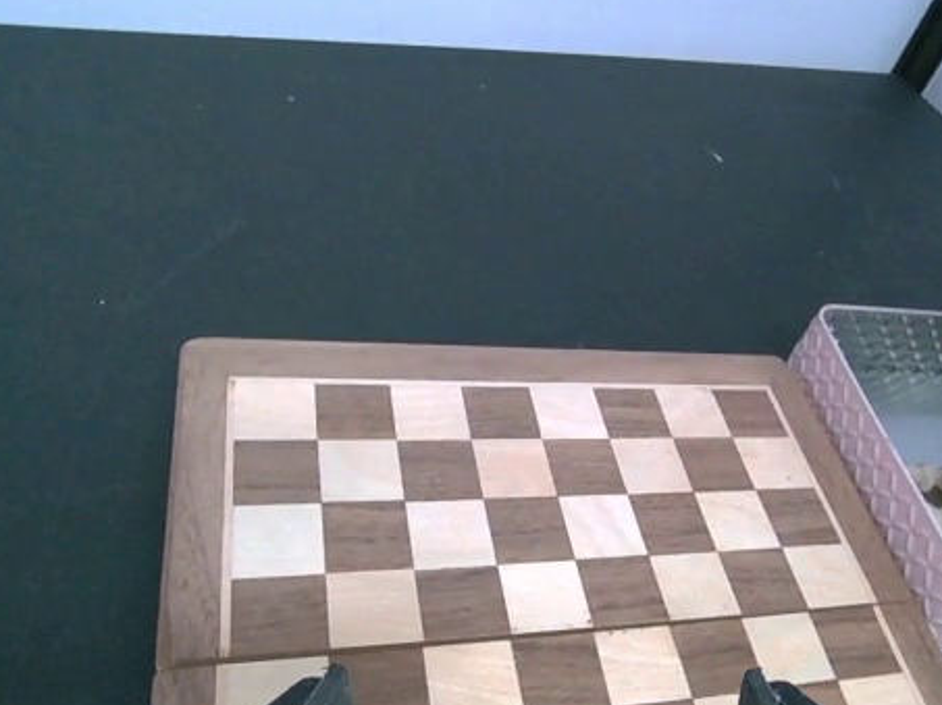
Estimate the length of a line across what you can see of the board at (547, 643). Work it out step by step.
True size ~ 28.4 cm
Edges: (161, 634), (935, 653)
Size in the image = sqrt((935 - 161)**2 + (653 - 634)**2) = 774 px
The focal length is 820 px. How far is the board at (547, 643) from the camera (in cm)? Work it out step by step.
Depth = focal length * true size / size in the image = 820 * 28.4 / 774 = 30.1 cm
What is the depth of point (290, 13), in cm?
56.8
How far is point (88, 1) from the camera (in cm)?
51.5
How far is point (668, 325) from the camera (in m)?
0.452
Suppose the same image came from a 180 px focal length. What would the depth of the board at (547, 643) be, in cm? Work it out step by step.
Depth = focal length * true size / size in the image = 180 * 28.4 / 774 = 6.6 cm
